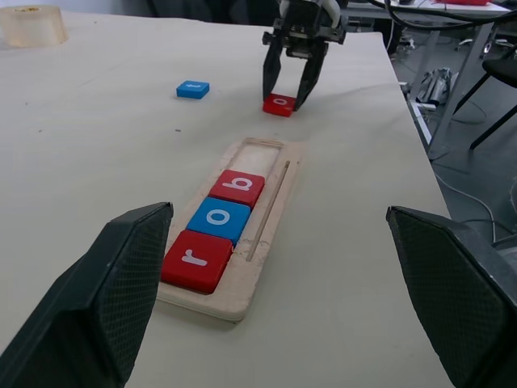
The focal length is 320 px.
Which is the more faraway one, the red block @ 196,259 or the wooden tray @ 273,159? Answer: wooden tray
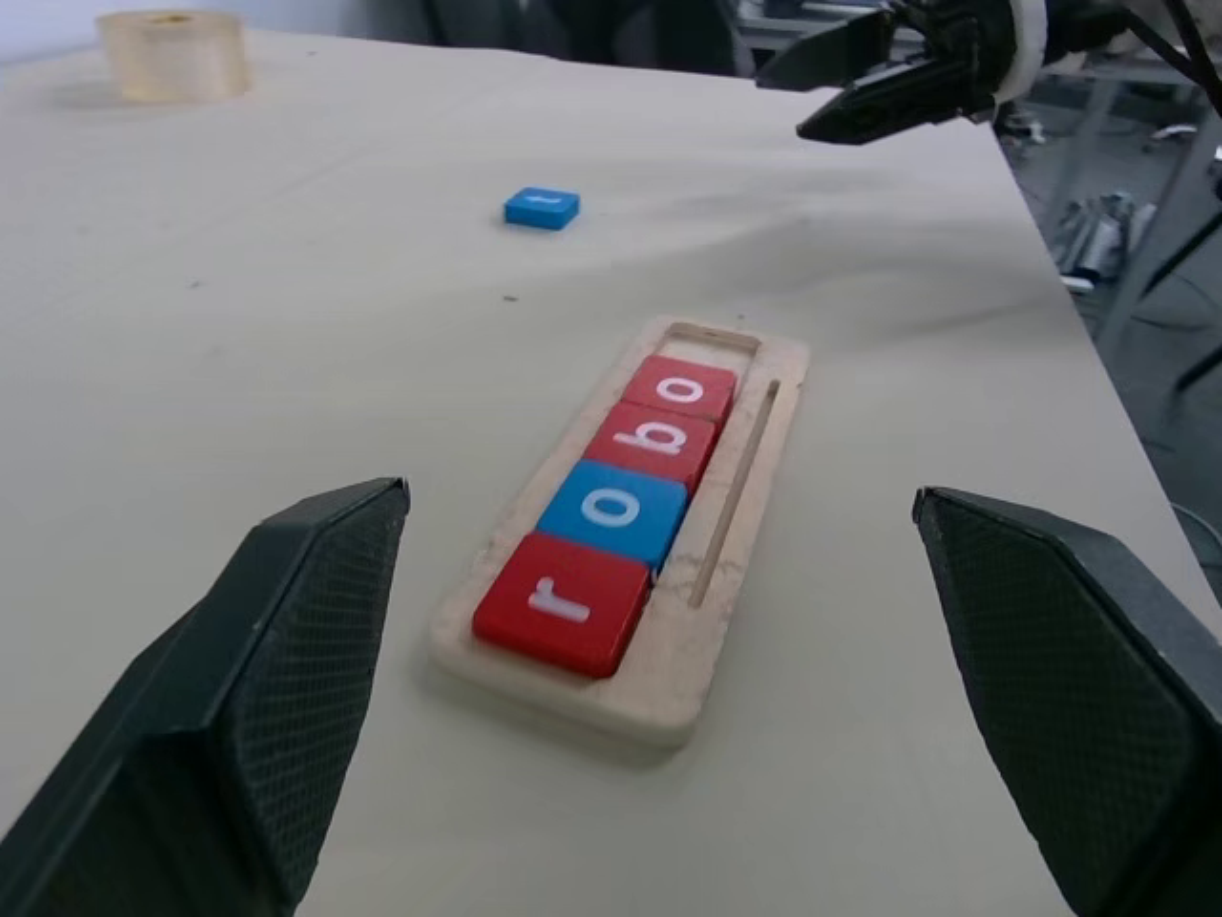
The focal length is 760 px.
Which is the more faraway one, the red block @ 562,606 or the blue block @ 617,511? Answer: blue block
